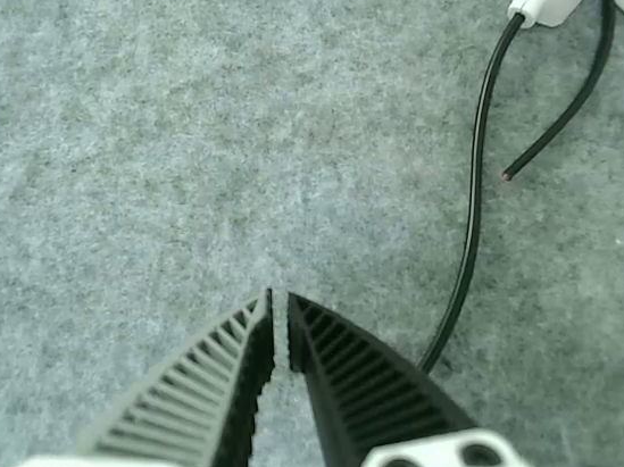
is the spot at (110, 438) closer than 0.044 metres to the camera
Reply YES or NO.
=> NO
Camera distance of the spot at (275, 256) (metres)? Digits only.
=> 0.161
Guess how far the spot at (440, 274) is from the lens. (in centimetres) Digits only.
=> 15.7
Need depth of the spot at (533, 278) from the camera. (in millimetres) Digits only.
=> 154
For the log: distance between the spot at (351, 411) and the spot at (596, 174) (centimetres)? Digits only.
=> 11.7
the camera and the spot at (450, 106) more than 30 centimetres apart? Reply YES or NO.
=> NO
